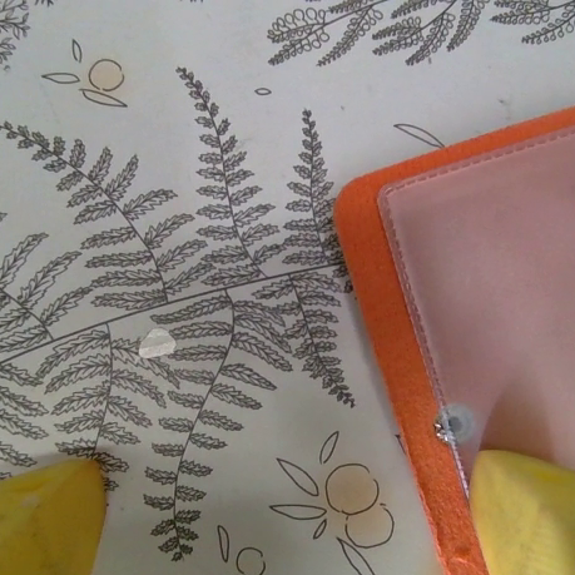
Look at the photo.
Operator: Looking at the image, is the card holder seen at (477, 243) situated on the gripper's left or right?
Robot: Right
Operator: Still short of the card holder seen at (477, 243) after the jaws advance 2 in straight ahead?
Robot: No
